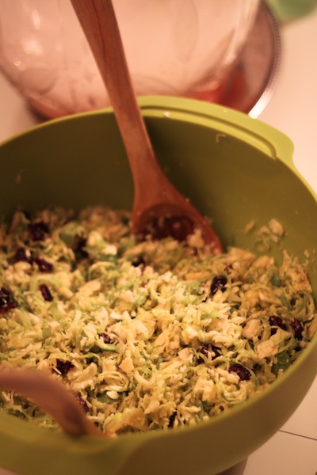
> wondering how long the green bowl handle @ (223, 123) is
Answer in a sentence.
That's around 12.0 centimetres.
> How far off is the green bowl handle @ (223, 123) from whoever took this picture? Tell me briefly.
Close to 55.9 centimetres.
